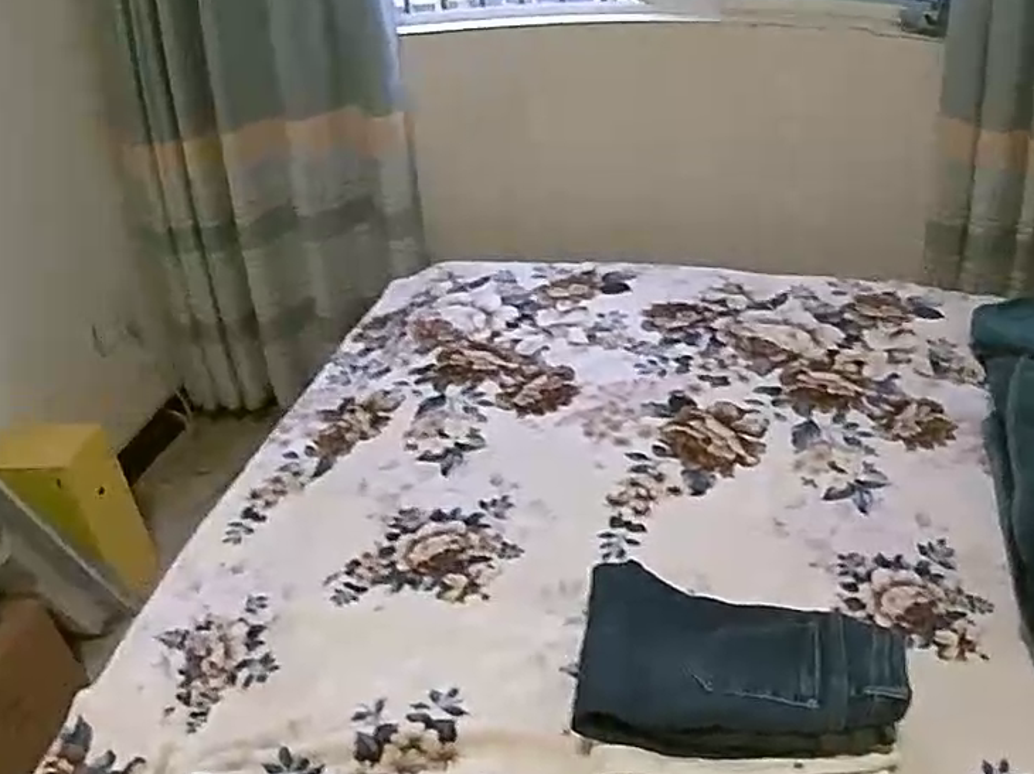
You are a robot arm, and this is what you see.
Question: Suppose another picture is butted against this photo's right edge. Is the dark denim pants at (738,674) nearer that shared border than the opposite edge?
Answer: Yes

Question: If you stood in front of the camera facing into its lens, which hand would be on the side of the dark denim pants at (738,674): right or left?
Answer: Left

